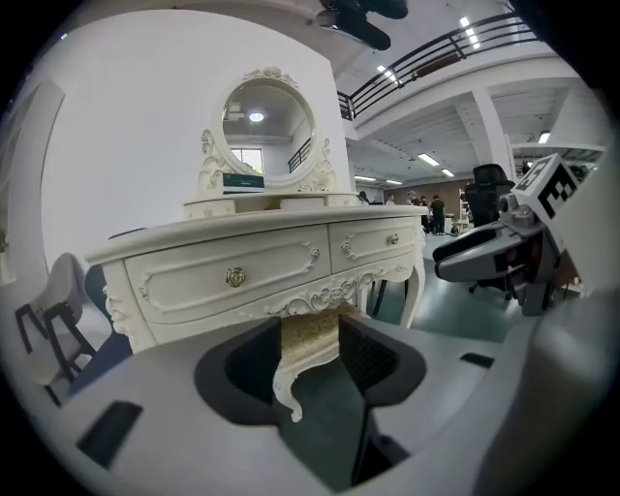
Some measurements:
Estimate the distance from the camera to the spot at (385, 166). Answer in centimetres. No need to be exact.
About 363 centimeters.
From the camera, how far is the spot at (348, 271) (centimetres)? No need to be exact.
About 35 centimeters.
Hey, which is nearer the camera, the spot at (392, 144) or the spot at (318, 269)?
The spot at (318, 269).
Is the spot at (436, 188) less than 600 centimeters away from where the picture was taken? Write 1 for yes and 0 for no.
1
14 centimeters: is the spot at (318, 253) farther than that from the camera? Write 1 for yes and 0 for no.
1
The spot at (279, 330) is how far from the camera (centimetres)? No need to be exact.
About 9 centimeters.
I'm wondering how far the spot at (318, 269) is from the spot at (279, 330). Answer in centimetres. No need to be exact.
About 22 centimeters.
